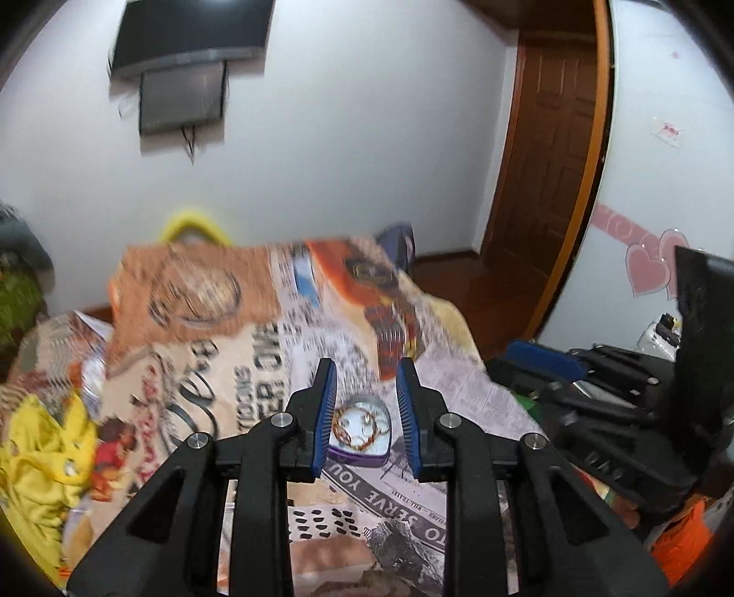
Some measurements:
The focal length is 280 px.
As the crow flies, the wooden door at (x=546, y=151) to the printed bedspread at (x=257, y=349) is 2.04 meters.
The segment joining the surface at (x=394, y=64) and the small heart-shaped tin at (x=363, y=436) has a length of 1.68 meters.
Taking depth into account, the surface at (x=536, y=150) and the surface at (x=331, y=145) are 1.40 meters apart.
The wooden door at (x=546, y=151) has a depth from the camera of 1.46 meters.
The actual distance between the surface at (x=434, y=161) and the surface at (x=384, y=84) is close to 0.62 meters.
The distance of the surface at (x=573, y=194) from the surface at (x=259, y=96) is about 1.87 meters.
From the look of it, the small heart-shaped tin at (x=363, y=436) is 0.32 meters from the camera.
Ranking the surface at (x=394, y=64) and the printed bedspread at (x=257, y=349) by depth, the farther comes out as the surface at (x=394, y=64).
